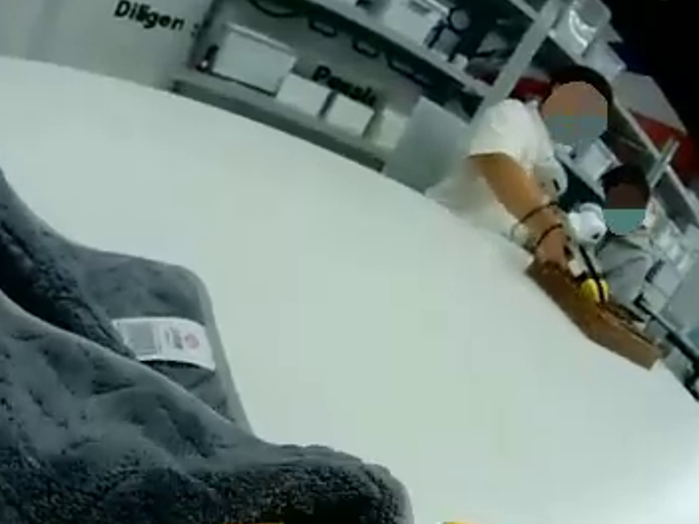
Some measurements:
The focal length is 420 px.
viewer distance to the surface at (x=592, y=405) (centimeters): 40.9
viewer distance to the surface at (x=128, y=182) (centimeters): 33.6
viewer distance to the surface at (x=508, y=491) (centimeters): 21.6
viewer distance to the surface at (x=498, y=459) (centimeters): 24.1
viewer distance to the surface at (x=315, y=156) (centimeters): 82.2
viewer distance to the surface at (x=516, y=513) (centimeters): 20.0
